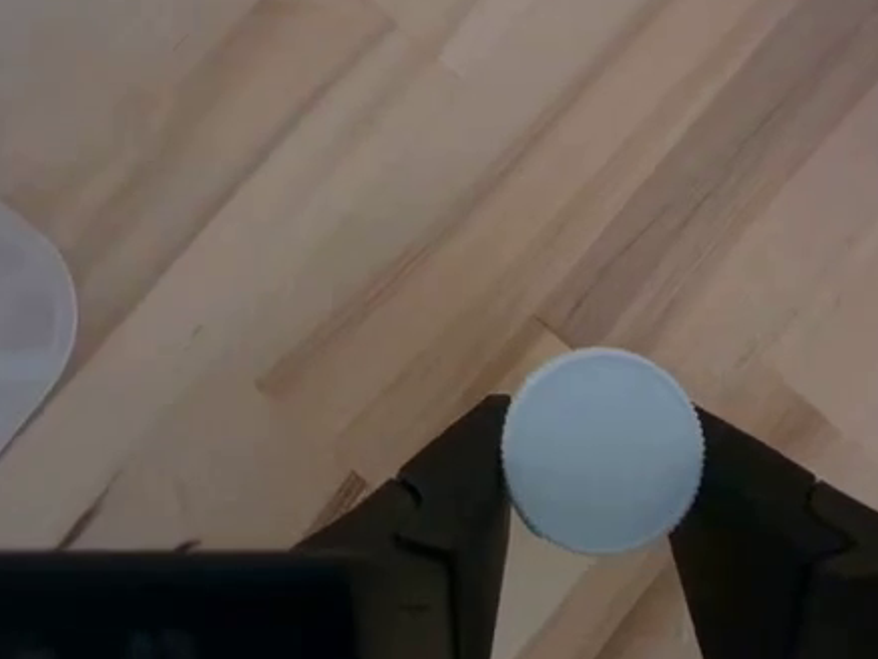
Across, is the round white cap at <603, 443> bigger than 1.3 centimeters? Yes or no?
Yes
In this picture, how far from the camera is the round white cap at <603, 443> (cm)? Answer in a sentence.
The camera sees the round white cap at <603, 443> at a depth of 8.7 centimeters.
